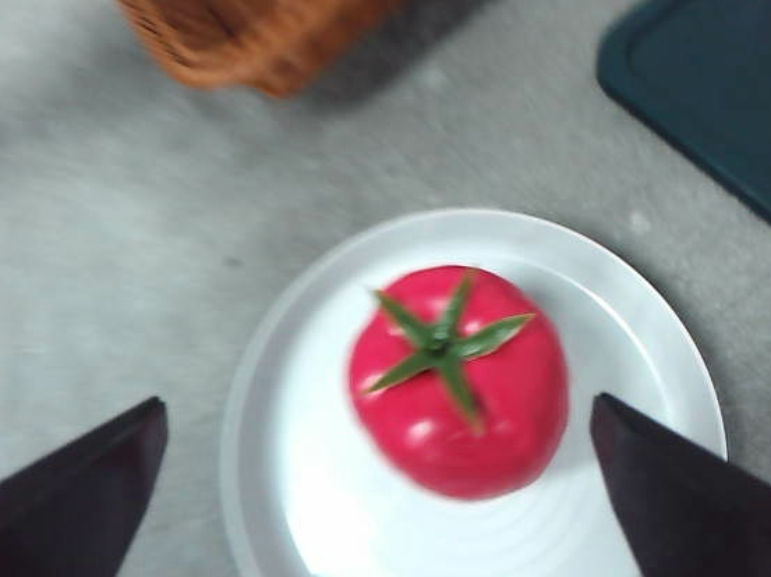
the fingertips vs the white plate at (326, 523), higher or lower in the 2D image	Higher.
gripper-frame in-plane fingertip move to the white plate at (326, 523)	Left by 0.9 in and down by 4.6 in.
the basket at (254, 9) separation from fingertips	11.9 in.
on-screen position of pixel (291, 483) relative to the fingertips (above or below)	Below.
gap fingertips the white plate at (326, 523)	6.0 in.
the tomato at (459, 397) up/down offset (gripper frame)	Down by 1.4 in.
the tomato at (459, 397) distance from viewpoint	7.5 in.
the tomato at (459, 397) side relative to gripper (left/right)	Right.
